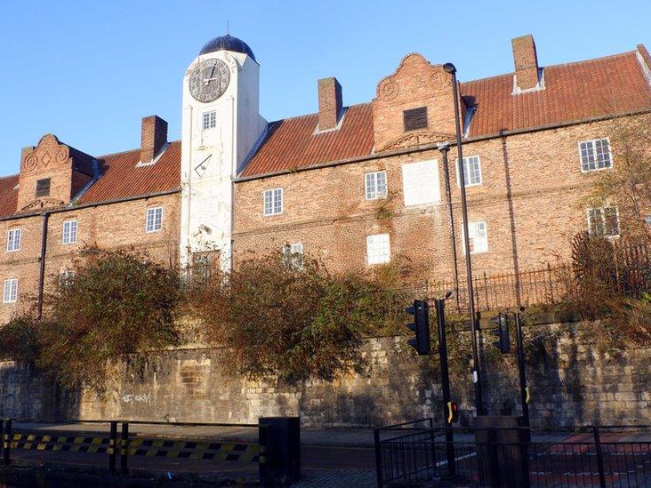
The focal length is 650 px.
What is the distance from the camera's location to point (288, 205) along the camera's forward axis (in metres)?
28.4

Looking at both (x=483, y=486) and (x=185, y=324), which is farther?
(x=185, y=324)

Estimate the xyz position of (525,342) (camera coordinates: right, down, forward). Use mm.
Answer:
(5387, 2663, 17493)

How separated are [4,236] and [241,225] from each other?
46.6 ft

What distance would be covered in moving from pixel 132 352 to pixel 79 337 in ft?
7.09

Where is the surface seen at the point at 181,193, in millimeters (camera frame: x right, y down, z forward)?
(-6733, -2377, 30416)

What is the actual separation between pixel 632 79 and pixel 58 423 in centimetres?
2531

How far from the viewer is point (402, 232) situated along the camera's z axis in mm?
26074

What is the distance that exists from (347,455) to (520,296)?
954 centimetres

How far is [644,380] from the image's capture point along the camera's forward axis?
52.2ft

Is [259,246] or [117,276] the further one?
[259,246]

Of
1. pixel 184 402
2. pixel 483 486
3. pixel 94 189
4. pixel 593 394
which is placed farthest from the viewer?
pixel 94 189

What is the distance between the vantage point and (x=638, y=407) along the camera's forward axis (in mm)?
15880

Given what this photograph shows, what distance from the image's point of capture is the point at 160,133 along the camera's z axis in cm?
3589

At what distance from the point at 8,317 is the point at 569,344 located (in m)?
27.2

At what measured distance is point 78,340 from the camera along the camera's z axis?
23.4 meters

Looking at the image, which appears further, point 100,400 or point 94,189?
point 94,189

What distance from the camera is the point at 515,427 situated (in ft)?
28.2

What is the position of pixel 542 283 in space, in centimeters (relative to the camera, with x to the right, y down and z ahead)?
(662, 119, 1973)

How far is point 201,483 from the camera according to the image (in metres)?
10.2

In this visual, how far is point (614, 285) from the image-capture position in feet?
55.9

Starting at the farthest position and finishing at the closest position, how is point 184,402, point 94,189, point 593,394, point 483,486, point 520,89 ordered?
1. point 94,189
2. point 520,89
3. point 184,402
4. point 593,394
5. point 483,486

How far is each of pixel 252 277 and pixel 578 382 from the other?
10.7 m
